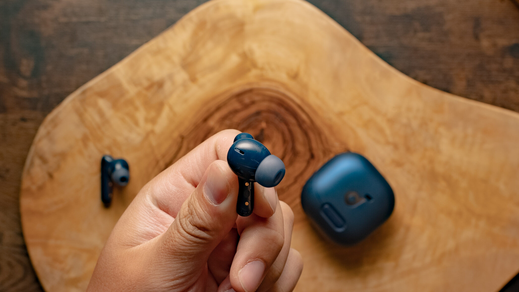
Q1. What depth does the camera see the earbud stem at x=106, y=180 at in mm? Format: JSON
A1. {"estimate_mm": 266}

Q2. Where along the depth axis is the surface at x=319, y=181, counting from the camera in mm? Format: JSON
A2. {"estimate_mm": 260}

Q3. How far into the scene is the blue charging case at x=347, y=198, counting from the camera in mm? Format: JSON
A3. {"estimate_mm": 260}

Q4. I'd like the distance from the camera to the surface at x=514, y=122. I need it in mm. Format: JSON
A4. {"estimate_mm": 275}

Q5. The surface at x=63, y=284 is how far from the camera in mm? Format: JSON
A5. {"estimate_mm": 270}

